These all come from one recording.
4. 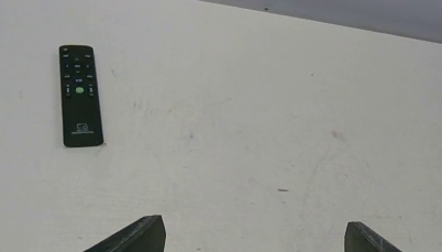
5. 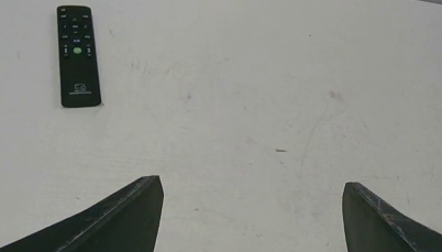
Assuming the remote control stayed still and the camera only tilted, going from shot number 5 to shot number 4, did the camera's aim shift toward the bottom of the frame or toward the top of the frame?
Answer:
toward the top of the frame
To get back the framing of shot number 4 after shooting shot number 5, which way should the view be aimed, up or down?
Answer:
up
